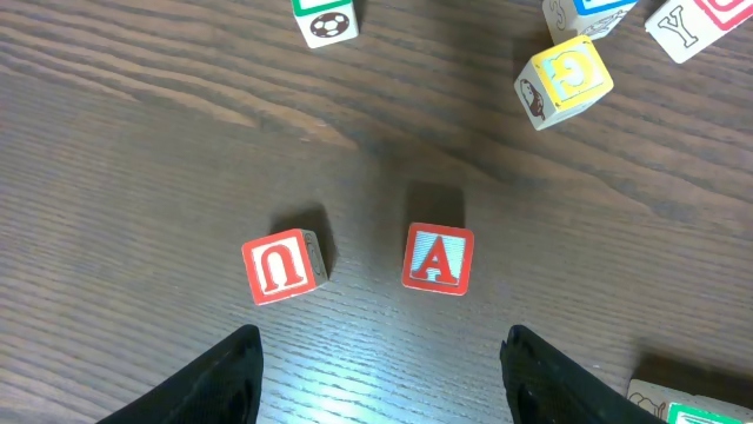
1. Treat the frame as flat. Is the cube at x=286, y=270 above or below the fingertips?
above
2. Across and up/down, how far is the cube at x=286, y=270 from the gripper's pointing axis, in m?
0.043 metres to the left, 0.031 metres down
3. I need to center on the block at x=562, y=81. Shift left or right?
right
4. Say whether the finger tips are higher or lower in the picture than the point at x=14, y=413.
higher
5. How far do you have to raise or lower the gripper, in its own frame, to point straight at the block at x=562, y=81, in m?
0.049 metres up
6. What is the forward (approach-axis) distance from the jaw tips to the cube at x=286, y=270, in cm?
7.8 centimetres
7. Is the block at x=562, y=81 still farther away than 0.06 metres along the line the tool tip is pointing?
yes
